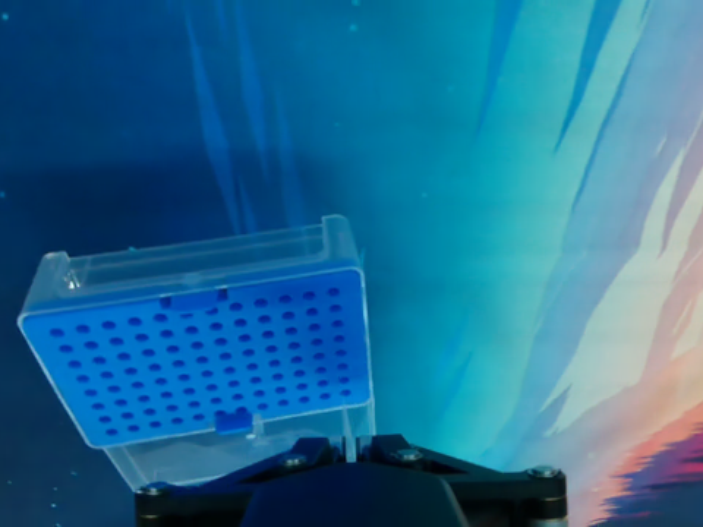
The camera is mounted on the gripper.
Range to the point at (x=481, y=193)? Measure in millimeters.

Approx. 269 millimeters

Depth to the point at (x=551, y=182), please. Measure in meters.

Approx. 0.270 meters

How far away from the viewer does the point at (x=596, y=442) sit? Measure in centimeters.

Approx. 40.8 centimeters

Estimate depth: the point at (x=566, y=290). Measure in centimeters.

Approx. 31.4 centimeters

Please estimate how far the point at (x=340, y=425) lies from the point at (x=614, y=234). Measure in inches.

Approx. 6.7 inches

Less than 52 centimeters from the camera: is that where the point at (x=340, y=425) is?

Yes

